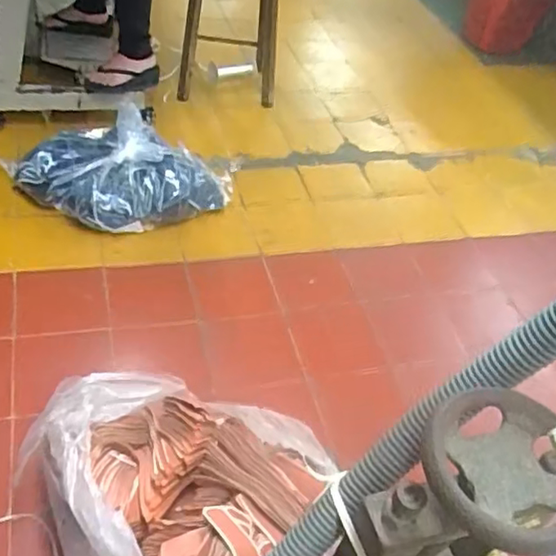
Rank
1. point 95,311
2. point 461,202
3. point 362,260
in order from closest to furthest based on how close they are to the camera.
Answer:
point 95,311, point 362,260, point 461,202

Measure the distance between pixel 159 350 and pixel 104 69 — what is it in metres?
0.80

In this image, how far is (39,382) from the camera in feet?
3.94

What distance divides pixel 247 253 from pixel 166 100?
22.73 inches

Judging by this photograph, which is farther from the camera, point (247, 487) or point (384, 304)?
point (384, 304)

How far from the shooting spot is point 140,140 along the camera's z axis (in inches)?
58.41

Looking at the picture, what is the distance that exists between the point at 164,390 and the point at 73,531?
25.9cm

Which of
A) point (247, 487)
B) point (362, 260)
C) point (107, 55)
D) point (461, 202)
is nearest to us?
point (247, 487)

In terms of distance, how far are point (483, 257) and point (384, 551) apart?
4.043ft

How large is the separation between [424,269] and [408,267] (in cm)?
3.7

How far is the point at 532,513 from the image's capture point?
288 mm

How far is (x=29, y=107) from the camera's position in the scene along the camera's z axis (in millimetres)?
1608

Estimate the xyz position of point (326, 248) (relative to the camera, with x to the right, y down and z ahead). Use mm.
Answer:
(120, -73, 1551)

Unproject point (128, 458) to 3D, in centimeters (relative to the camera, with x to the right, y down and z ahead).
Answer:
(-25.2, 30.5, 101.7)

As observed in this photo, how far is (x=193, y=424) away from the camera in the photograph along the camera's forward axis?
3.190 ft

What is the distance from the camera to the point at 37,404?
3.827 feet

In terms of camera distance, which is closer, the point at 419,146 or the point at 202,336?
the point at 202,336

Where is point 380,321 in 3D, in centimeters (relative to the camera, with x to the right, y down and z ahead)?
(23.0, 9.9, 139.7)

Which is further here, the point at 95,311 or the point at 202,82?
the point at 202,82

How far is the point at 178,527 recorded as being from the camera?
0.88m

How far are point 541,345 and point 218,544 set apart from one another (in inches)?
25.66

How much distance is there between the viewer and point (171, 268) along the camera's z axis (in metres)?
1.44

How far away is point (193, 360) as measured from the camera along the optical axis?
1315mm
